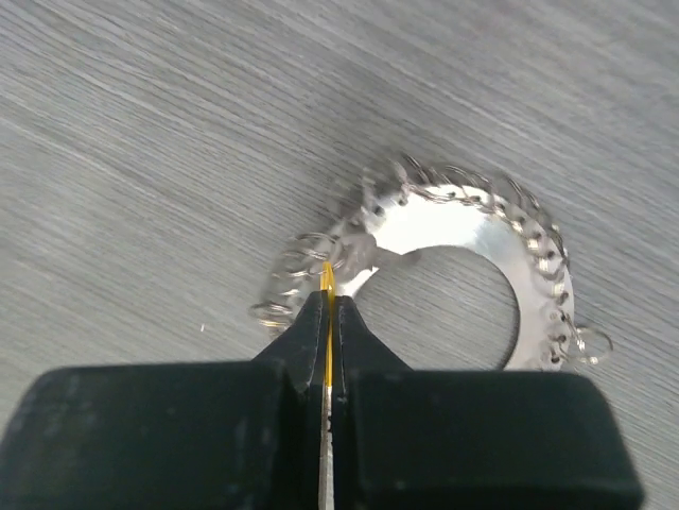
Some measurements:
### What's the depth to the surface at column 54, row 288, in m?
0.211 meters

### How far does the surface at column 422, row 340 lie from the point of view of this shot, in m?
0.209 meters

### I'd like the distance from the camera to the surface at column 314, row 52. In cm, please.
18.3 centimeters

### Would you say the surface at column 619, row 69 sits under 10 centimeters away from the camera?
No

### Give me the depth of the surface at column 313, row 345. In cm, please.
9.3 centimeters

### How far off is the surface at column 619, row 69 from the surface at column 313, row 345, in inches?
7.3 inches

